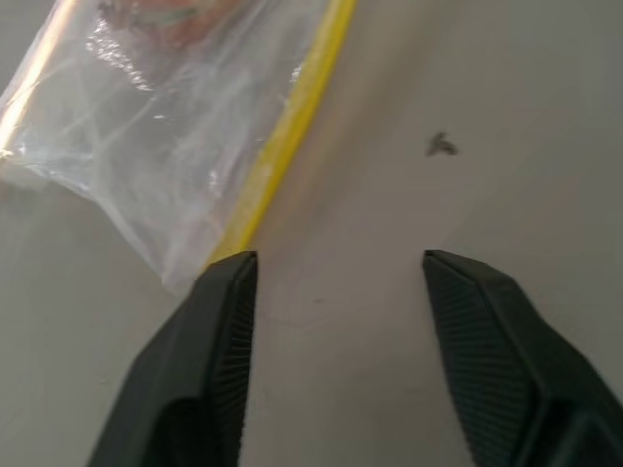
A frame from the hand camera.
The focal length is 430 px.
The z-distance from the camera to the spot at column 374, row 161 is 12.2 centimetres.
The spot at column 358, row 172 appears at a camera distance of 12.3 centimetres.
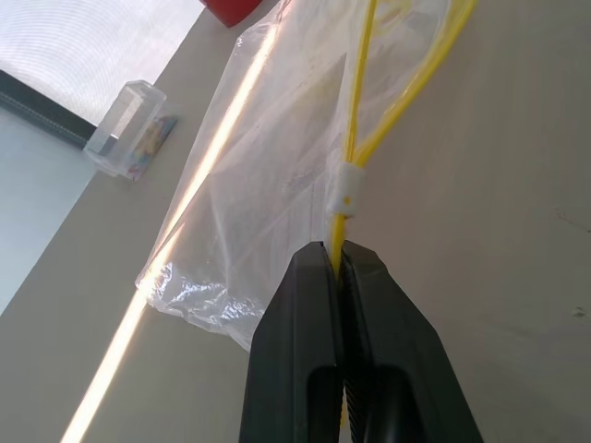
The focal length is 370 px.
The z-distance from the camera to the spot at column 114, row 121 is 45.8 centimetres.
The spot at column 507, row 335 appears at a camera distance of 9.5 centimetres.
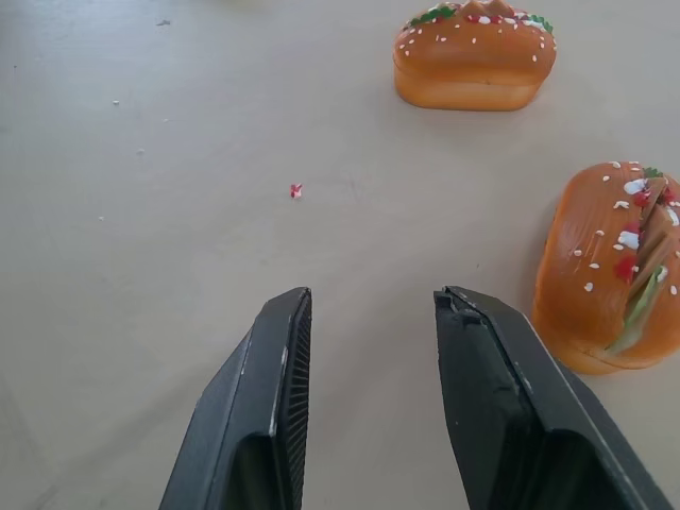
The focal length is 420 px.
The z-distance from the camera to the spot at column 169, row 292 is 16.3 centimetres.
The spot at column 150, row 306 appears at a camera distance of 15.9 centimetres.
